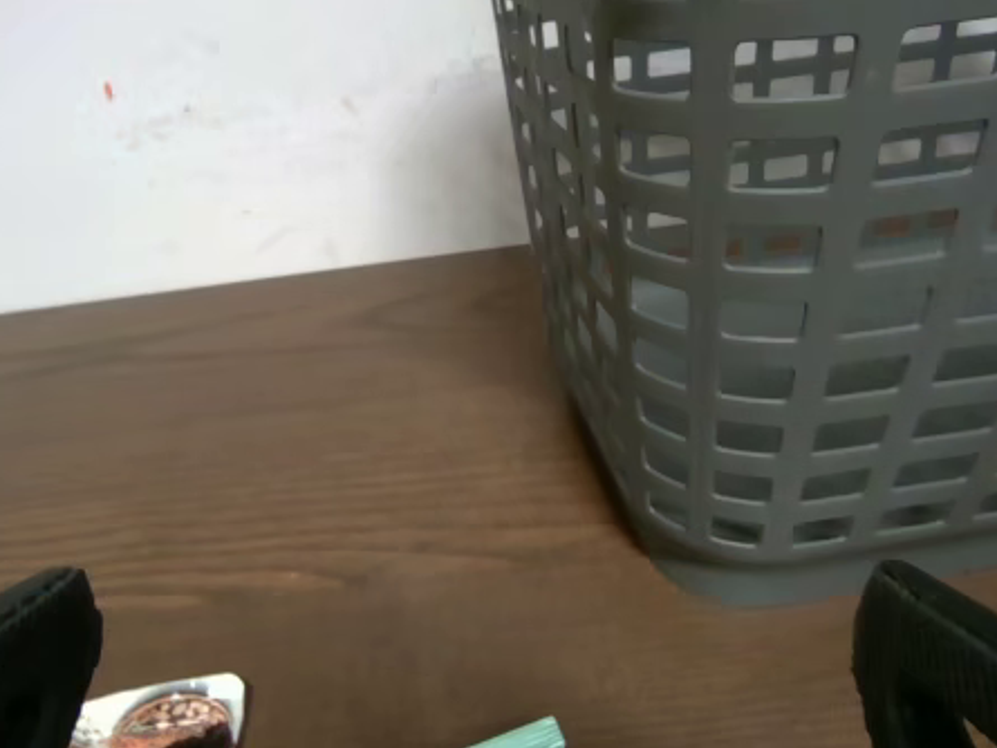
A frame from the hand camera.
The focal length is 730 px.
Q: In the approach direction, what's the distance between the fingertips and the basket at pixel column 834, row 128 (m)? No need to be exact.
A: 0.10 m.
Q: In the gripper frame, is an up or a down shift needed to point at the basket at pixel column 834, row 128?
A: Move the gripper up.
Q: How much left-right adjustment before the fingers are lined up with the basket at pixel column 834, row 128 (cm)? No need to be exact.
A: It comes to 9 cm to the right.
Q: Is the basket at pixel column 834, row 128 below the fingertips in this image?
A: No.
